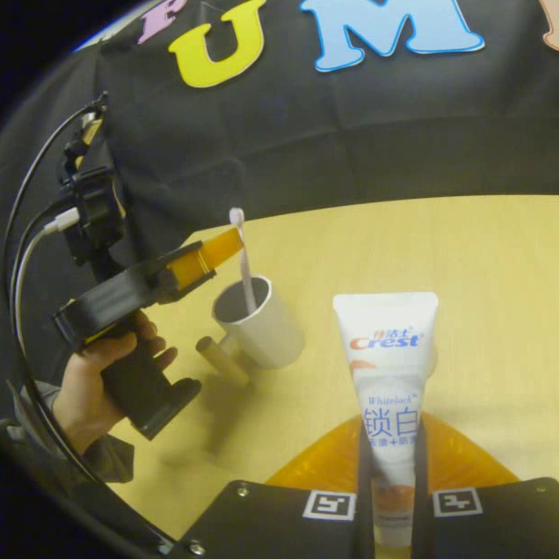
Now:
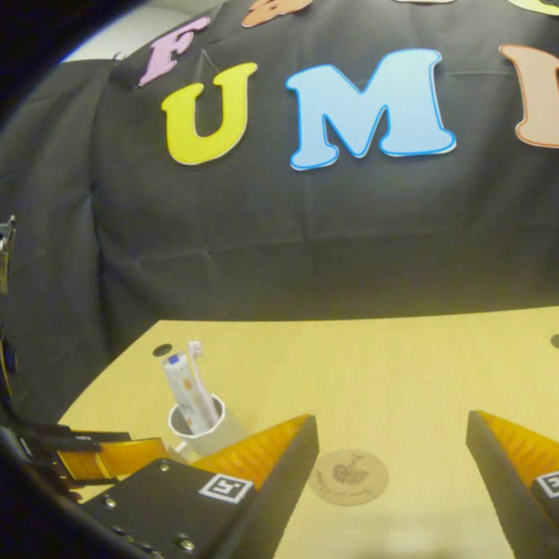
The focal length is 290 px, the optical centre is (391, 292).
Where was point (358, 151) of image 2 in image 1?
[385, 50]
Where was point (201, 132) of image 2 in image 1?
[215, 59]
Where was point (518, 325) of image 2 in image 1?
[557, 212]
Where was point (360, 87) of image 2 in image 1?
[379, 1]
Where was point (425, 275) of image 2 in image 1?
[462, 162]
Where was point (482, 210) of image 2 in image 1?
[516, 102]
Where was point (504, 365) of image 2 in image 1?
[545, 245]
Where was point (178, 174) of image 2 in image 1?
[196, 98]
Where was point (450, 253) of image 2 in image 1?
[486, 141]
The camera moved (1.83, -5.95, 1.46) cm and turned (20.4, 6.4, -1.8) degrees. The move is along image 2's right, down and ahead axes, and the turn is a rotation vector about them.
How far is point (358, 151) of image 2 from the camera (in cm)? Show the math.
Same point in image 1: (385, 50)
Lens distortion: too large to triangulate
Estimated depth ≈ 56.0 cm
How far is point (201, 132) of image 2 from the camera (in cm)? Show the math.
Same point in image 1: (215, 59)
Lens distortion: too large to triangulate
Estimated depth ≈ 53.6 cm
